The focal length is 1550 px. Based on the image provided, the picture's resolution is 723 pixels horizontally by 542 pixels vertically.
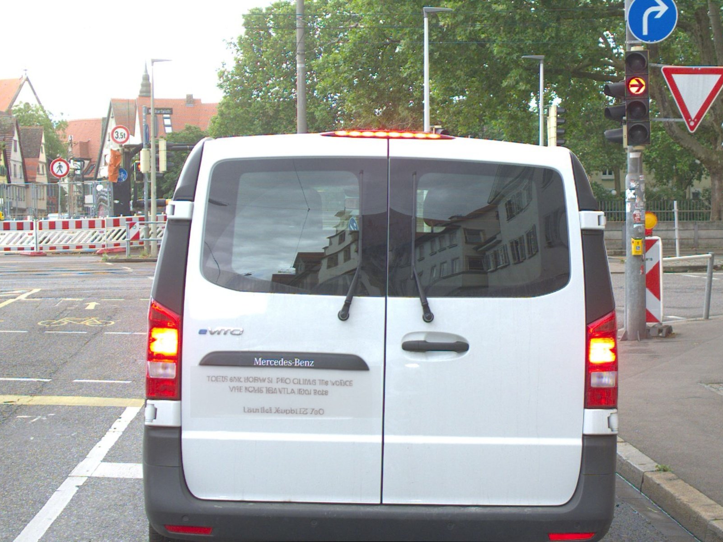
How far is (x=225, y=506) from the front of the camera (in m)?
5.70

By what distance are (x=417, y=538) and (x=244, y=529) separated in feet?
2.04

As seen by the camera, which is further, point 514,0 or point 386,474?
point 514,0

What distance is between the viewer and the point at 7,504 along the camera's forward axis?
826 cm

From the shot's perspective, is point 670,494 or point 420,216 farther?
point 670,494

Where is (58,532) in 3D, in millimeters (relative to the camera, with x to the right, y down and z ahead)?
(-1513, 1301, 7754)

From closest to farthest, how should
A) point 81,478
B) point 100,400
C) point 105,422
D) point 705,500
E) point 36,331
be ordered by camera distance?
point 705,500 < point 81,478 < point 105,422 < point 100,400 < point 36,331

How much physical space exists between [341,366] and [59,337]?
41.6 ft

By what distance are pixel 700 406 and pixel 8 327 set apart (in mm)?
9704

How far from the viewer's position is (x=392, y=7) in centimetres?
4467

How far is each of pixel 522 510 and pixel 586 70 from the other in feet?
147

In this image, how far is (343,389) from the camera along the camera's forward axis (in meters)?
5.71

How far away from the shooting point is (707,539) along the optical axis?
760 centimetres

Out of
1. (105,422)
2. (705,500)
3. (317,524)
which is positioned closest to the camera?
(317,524)

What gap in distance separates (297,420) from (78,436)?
218 inches

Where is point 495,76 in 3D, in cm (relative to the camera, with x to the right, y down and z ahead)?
(442, -636, 5080)

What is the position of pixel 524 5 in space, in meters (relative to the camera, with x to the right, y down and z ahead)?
(4.38, -7.10, 41.63)

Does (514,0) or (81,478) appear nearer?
(81,478)

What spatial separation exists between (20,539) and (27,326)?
12.1m

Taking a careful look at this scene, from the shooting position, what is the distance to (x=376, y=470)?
570 cm

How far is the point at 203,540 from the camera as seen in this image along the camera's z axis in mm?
5663

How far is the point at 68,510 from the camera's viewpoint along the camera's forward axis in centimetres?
833

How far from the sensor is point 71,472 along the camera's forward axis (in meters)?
9.30
